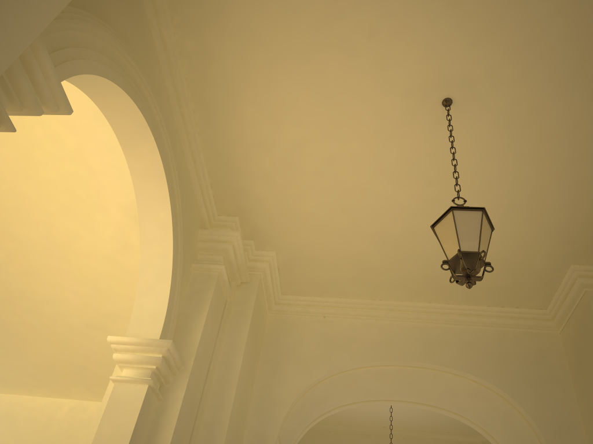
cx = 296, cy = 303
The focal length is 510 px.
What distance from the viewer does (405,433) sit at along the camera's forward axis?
451 inches

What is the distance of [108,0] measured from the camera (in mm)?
4017

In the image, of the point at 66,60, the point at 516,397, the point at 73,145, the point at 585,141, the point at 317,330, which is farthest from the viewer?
the point at 317,330

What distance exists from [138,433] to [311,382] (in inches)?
120

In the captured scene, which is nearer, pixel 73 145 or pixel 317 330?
pixel 73 145

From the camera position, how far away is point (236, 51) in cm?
513

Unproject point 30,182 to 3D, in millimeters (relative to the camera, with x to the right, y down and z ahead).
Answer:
(-3663, -1663, 6996)

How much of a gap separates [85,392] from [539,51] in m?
11.3

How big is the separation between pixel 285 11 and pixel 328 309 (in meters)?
4.36

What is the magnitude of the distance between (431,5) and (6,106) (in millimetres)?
3704

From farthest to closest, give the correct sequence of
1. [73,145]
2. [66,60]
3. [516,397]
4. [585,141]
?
[516,397] > [73,145] > [585,141] > [66,60]

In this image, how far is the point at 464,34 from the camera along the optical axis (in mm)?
4754

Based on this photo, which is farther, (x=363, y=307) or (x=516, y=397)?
(x=363, y=307)

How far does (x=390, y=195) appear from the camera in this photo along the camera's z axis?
632 cm

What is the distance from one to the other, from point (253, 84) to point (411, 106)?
5.53 feet

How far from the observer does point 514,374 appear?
725cm

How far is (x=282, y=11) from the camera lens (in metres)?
4.78

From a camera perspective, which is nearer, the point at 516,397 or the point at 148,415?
the point at 148,415

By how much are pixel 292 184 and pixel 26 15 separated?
403 cm

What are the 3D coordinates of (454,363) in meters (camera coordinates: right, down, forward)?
(2.31, 0.90, 7.41)

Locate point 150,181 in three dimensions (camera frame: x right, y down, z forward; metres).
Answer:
(-1.51, -1.25, 5.24)

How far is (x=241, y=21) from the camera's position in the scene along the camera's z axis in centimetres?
490

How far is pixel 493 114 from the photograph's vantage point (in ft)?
17.5
